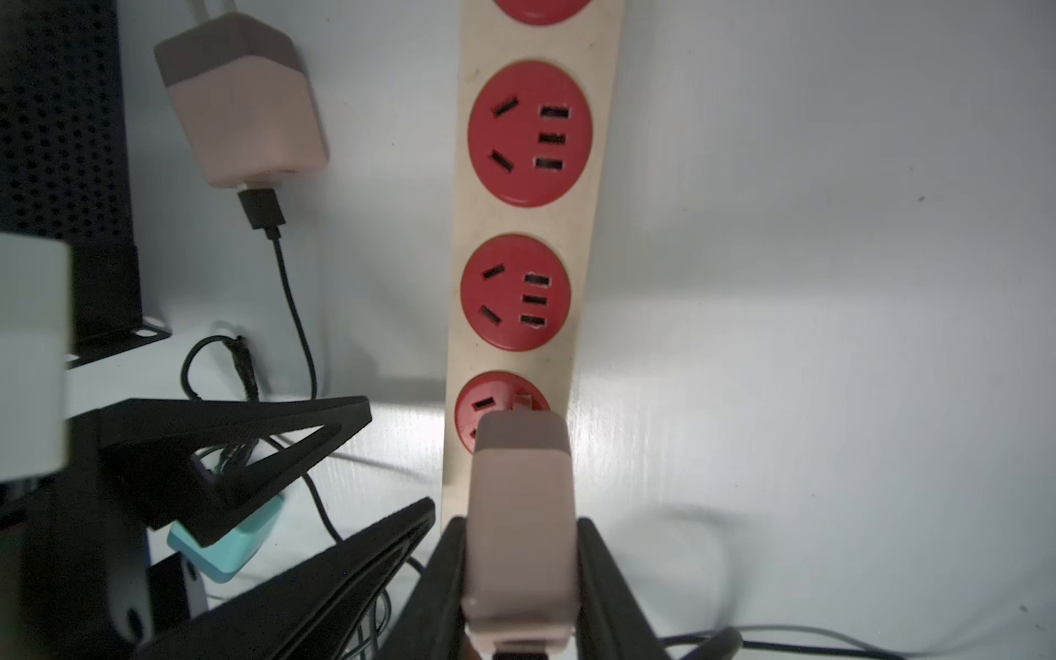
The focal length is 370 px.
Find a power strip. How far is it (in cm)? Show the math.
Location: (529, 168)
Edge pixels: (453, 257), (587, 265)
Size in the image = √((587 − 453)² + (265 − 257)²) = 134 px
Physical size ≈ 4.4 cm
Depth = focal length × physical size / size in the image = 370 × 4.4 / 134 = 12.1 cm
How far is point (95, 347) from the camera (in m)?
0.173
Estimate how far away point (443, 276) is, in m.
0.158
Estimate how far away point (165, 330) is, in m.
0.196
